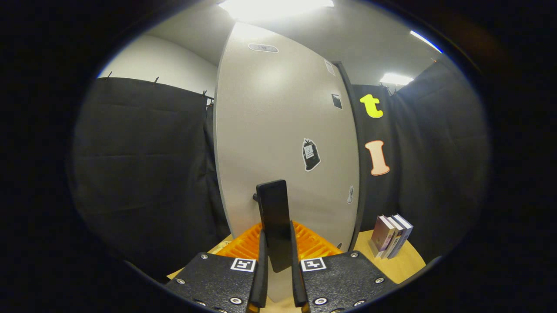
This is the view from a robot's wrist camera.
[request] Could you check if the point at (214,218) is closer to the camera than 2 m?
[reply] yes
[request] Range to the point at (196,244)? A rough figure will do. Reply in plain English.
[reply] The point at (196,244) sits about 0.76 m away.
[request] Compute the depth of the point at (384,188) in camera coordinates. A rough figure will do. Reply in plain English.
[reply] 1.15 m, roughly.
